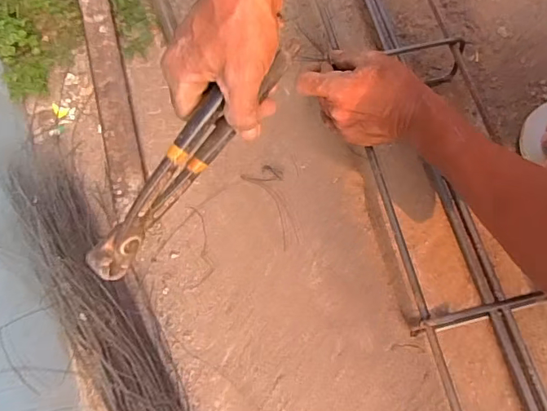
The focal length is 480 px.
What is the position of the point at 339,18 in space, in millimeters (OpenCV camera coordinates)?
(87, -247, 597)

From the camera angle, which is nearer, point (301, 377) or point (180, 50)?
point (180, 50)

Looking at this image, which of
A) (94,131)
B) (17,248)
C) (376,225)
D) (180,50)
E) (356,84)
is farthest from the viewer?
(94,131)

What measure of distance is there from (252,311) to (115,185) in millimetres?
197

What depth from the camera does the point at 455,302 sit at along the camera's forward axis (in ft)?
1.591

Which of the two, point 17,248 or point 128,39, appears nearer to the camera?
point 17,248

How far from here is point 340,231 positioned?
52.5 cm

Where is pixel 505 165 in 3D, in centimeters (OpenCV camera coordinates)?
(18.5, -3.2, 35.7)

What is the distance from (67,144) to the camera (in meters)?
0.586

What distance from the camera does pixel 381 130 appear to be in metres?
0.442

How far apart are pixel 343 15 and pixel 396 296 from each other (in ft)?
1.182

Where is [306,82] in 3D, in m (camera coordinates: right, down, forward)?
(0.031, -0.114, 0.430)

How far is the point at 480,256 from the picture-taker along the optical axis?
0.489m

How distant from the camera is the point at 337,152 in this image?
0.548 m

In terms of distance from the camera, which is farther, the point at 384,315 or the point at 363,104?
the point at 384,315

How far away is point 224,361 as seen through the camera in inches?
19.94

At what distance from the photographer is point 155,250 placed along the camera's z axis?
1.779 feet

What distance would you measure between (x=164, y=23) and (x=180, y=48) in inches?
12.70

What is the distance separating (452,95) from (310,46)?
0.626ft

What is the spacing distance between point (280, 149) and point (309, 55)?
0.134m

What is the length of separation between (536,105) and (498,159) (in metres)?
0.202

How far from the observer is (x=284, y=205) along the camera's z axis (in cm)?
53.9

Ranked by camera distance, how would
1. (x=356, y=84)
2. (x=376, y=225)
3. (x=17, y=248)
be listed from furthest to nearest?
(x=376, y=225) > (x=17, y=248) > (x=356, y=84)
